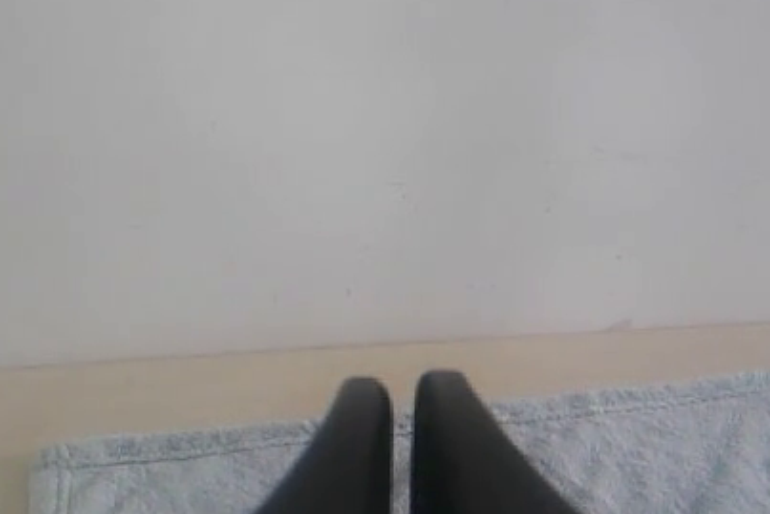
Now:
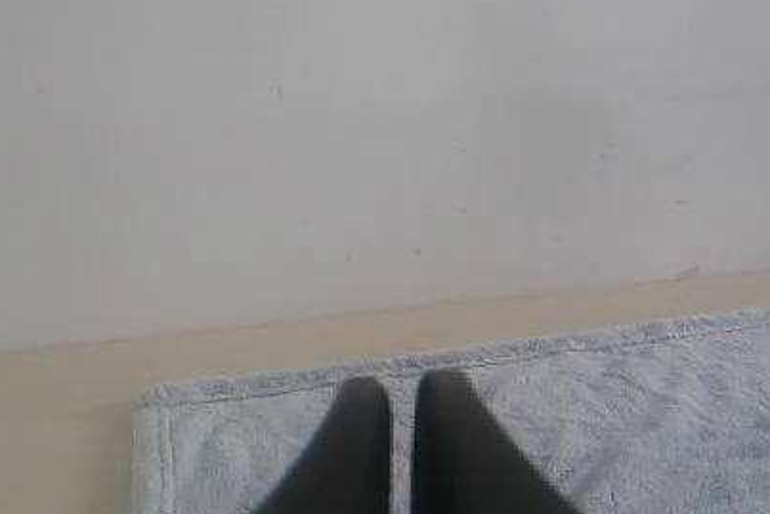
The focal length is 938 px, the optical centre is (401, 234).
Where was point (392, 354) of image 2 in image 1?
[311, 414]
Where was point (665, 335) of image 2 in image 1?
[590, 409]
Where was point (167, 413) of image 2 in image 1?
[67, 479]
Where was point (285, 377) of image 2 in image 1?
[197, 436]
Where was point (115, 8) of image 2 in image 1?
[34, 29]
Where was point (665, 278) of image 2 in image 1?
[597, 330]
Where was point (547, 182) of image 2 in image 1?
[488, 232]
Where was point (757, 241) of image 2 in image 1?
[691, 299]
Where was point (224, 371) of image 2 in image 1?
[133, 421]
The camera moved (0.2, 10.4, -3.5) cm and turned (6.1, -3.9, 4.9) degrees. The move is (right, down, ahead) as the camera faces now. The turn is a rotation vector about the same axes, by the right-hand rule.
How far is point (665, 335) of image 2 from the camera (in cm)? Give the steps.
Match in image 1: (590, 409)
Lens distortion: small
Without the rotation = (590, 409) rotated by (-6.1, 3.9, -4.9) degrees = (683, 498)
Shift in y = 498 − 335 = 163 px
Pixels from centre = 498 − 234 = 264 px
Depth = (focal length × move down − pixels from centre × move ahead) / shift = (938 × 10.4 − 264 × (-3.5)) / 163 = (9755.2 − (-924)) / 163 = 10679.2 / 163 = 65.5 cm
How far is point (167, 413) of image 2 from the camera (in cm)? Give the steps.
Match in image 1: (67, 479)
Lens distortion: small
Without the rotation = (67, 479) rotated by (-6.1, 3.9, -4.9) degrees = (153, 608)
Shift in y = 608 − 413 = 195 px
Pixels from centre = 608 − 234 = 374 px
Depth = (focal length × move down − pixels from centre × move ahead) / shift = (938 × 10.4 − 374 × (-3.5)) / 195 = (9755.2 − (-1309)) / 195 = 11064.2 / 195 = 56.7 cm
